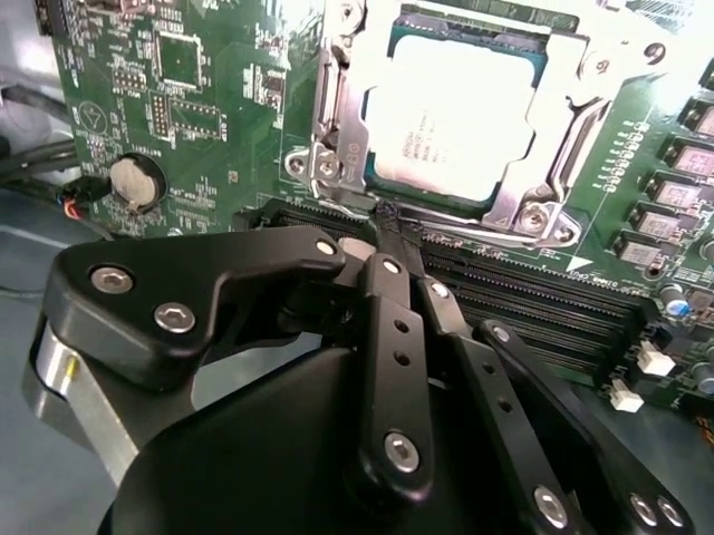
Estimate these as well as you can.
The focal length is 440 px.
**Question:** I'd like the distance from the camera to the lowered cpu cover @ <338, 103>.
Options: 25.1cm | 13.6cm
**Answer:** 13.6cm

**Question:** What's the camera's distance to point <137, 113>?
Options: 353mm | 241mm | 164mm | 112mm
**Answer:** 164mm

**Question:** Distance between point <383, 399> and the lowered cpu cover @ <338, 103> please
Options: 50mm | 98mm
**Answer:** 98mm

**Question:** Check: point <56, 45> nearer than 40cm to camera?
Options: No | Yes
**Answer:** Yes

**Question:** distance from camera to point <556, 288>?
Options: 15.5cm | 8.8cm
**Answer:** 15.5cm

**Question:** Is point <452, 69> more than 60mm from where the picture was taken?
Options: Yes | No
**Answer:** Yes

